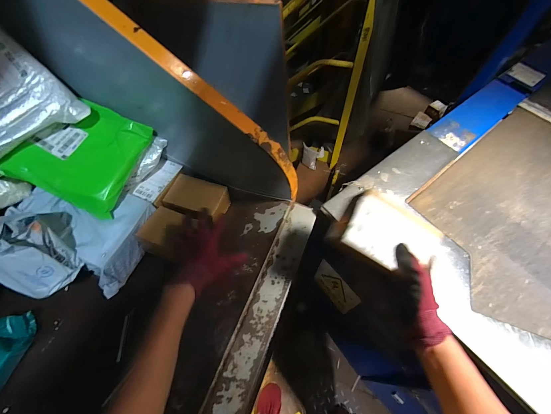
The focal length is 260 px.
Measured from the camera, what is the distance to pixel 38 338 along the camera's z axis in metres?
0.538

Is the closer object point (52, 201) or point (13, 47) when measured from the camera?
point (13, 47)

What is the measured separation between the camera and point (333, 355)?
115.3 cm

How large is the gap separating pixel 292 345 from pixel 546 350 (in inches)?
36.60

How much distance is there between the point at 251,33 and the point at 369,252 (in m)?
1.072

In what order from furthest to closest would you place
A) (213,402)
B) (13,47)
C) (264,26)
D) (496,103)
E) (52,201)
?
(264,26) > (496,103) > (52,201) > (13,47) > (213,402)

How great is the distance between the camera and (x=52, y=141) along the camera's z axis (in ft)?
1.757

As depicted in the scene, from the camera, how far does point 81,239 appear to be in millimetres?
544

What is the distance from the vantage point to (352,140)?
1.689 metres

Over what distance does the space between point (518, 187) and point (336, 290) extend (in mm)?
537

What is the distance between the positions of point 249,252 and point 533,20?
97.4 cm

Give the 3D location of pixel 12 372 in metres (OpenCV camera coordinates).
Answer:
(-0.511, 0.321, 0.509)

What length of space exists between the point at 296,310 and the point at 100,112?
3.517ft

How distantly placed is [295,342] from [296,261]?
0.833m

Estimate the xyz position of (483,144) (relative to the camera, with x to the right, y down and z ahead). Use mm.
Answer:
(580, -174, 731)

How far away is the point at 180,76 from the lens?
43.7 centimetres

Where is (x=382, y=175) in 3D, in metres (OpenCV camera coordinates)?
(0.255, -0.076, 0.626)

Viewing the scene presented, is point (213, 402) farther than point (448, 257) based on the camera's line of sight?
No

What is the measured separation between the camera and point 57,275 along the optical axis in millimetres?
473

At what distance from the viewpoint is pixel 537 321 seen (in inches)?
19.34

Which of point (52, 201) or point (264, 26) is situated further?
point (264, 26)

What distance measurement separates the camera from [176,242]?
1.636 ft

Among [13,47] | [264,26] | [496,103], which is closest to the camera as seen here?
[13,47]
